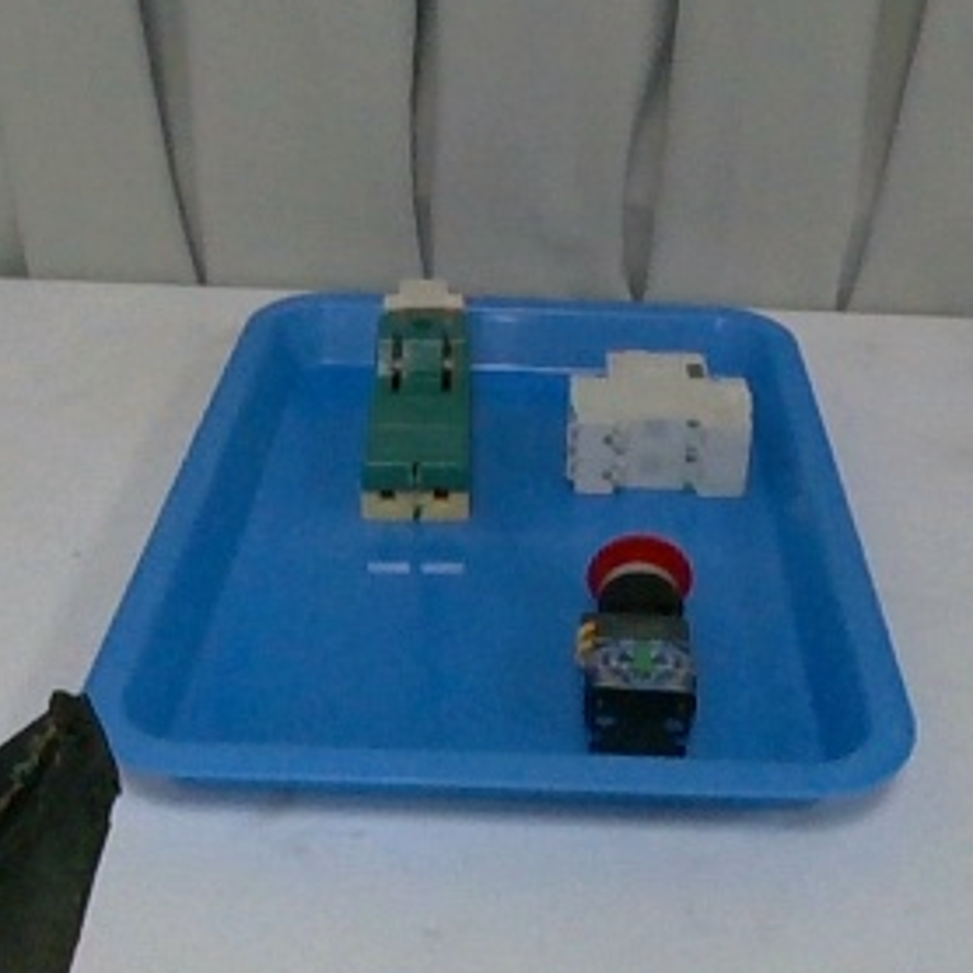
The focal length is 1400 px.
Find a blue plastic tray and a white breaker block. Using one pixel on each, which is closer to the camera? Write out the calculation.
Blue plastic tray: pixel (299, 642), depth ≈ 51.7 cm
White breaker block: pixel (656, 421), depth ≈ 59.0 cm
Comparison: 51.7 < 59.0
Closer: blue plastic tray
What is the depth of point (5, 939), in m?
0.084
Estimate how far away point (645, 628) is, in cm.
47.6
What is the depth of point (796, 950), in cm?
40.6
